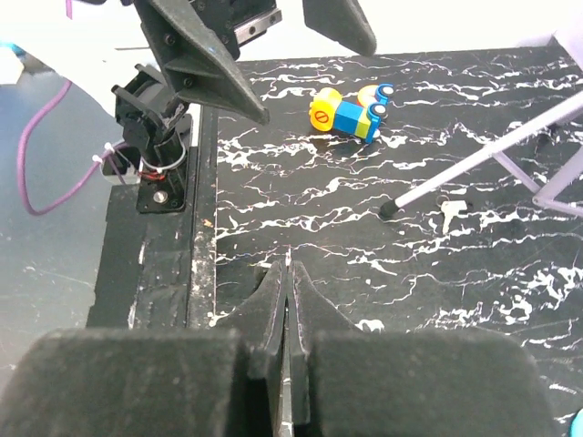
The camera's distance to pixel x=329, y=159 comes out to 57 centimeters.
Between pixel x=220, y=237 and pixel x=76, y=119, the one lying at greater depth is pixel x=76, y=119.
Of the two, pixel x=516, y=288 and pixel x=539, y=94, the one nearest the camera is pixel x=516, y=288.
Seen from the camera, pixel x=170, y=239 lies at a depth of 49 centimeters.
